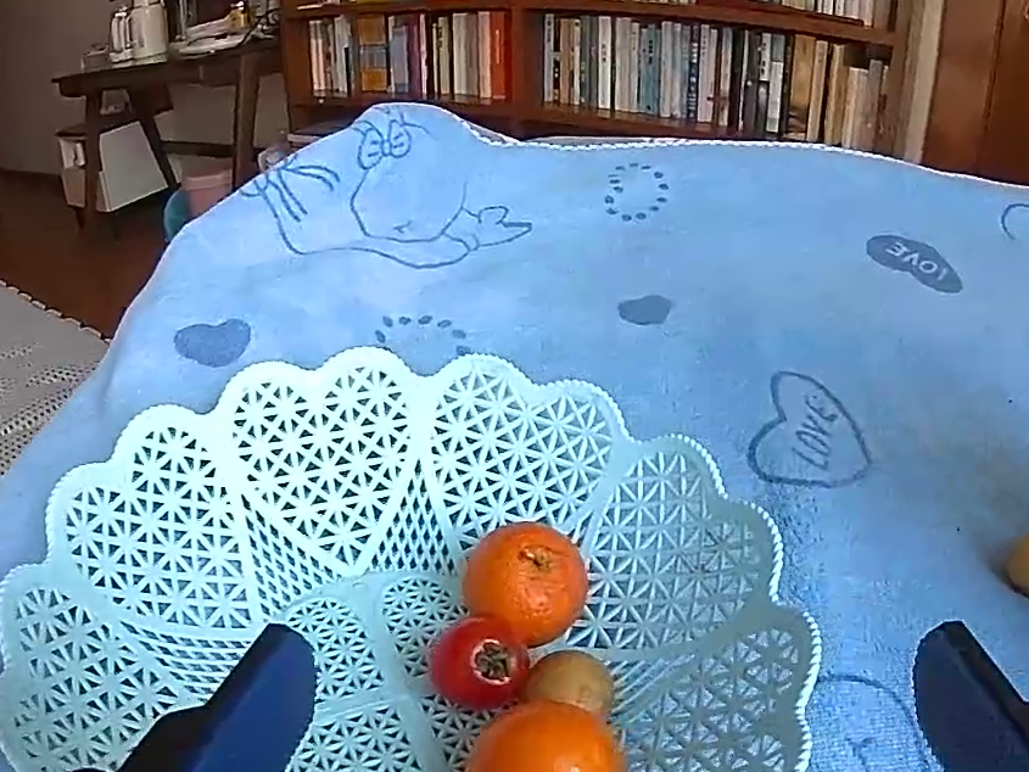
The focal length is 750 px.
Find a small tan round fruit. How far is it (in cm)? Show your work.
Pixel: (570, 678)
Endpoints: (528, 674), (614, 689)
Span in the image = √((614 − 528)² + (689 − 674)²) = 87 px
Actual span ≈ 2.4 cm
Distance from the camera = focal length × actual span ÷ span in the image = 750 × 2.4 ÷ 87 = 20.7 cm
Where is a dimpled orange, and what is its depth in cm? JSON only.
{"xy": [524, 582], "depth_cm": 21.6}
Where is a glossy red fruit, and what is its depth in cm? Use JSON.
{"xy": [477, 661], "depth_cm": 19.1}
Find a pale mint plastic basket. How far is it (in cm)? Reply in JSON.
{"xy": [325, 503], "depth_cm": 25.0}
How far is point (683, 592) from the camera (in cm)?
22.8
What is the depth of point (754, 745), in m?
0.17
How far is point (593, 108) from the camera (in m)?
1.56
